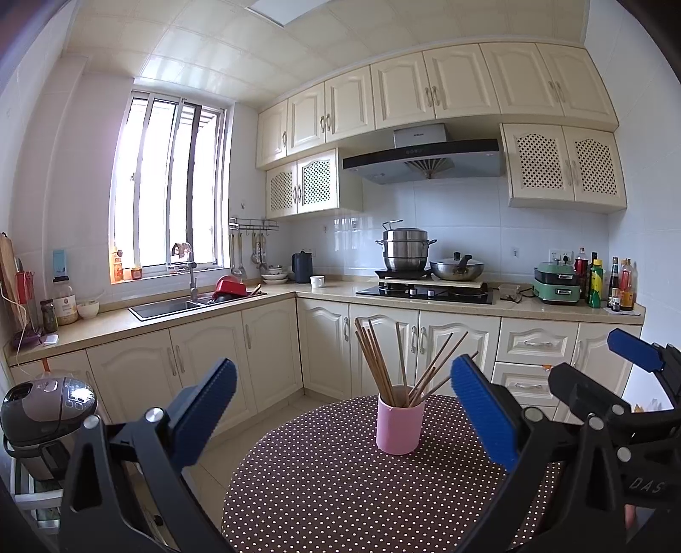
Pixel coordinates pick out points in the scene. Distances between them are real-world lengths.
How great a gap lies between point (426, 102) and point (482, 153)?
1.408 ft

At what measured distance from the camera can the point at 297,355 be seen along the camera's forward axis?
1652 mm

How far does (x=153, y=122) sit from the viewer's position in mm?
1258

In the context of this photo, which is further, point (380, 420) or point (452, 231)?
point (452, 231)

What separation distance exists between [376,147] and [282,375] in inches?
61.85

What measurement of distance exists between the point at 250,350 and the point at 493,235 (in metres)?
1.561

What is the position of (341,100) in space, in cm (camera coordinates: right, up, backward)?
(-0.4, 116.6, -135.9)

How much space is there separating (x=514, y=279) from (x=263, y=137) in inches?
81.83

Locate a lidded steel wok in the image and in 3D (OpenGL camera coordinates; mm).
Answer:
(458, 269), at (575, 75, -1210)

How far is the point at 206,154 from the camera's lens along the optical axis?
1.682 meters

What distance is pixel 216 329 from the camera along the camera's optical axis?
1.164m

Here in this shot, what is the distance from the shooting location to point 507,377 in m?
0.949

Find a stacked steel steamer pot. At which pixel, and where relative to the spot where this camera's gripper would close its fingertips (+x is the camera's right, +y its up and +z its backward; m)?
(404, 249), offset (0.335, 0.221, -1.230)

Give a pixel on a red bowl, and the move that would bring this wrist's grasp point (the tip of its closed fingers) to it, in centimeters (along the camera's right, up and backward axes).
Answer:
[230, 286], offset (-66.5, 2.3, -133.5)

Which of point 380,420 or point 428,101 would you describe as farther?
point 428,101

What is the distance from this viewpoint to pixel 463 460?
330 millimetres

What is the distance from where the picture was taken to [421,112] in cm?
111.8

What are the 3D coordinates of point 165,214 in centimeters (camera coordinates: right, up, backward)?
(-121.4, 48.2, -146.1)

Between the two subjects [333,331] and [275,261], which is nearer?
[333,331]

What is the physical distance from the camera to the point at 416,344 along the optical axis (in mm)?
1203
